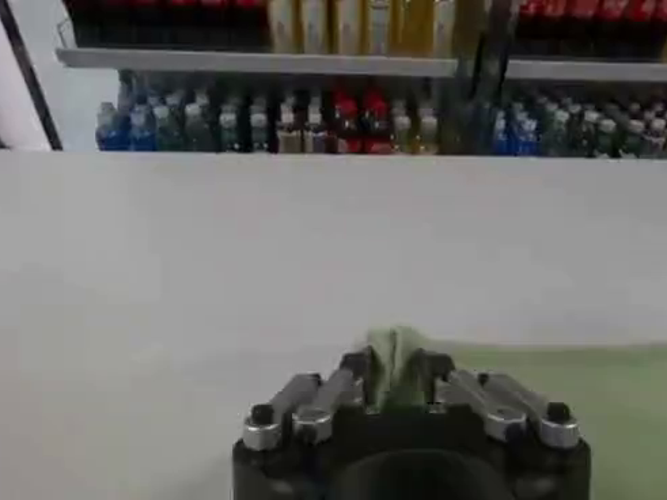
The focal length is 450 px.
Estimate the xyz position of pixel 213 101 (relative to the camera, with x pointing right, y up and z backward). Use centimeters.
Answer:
(-30.6, 38.5, -119.3)

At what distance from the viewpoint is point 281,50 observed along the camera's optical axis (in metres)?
1.033

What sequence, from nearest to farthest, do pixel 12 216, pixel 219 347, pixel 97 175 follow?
pixel 219 347 < pixel 12 216 < pixel 97 175

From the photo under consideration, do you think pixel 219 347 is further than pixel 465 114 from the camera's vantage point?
No

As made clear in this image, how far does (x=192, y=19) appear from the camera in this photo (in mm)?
1009

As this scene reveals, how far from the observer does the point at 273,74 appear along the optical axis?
4.158 ft

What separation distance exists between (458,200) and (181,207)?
0.218m

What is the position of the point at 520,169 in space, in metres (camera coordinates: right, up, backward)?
(0.177, 0.076, -0.410)

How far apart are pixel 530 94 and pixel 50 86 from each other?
1.515 m

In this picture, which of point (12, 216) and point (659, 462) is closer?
point (659, 462)

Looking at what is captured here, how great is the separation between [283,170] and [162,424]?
24.9cm

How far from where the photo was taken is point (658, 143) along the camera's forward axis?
3.699 feet

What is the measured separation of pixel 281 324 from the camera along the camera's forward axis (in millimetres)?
250

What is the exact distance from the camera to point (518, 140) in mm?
1150

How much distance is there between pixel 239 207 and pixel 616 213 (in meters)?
0.302

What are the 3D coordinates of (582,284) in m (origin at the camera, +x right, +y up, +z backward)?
(0.160, -0.022, -0.276)

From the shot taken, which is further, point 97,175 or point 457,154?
point 457,154

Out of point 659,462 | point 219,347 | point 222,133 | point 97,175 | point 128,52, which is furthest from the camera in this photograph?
point 222,133

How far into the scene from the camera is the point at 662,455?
183 millimetres

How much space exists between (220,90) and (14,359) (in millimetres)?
1141

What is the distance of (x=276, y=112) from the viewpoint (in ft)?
3.893

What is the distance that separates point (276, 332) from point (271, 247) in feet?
0.258

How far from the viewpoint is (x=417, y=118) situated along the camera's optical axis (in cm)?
115.9
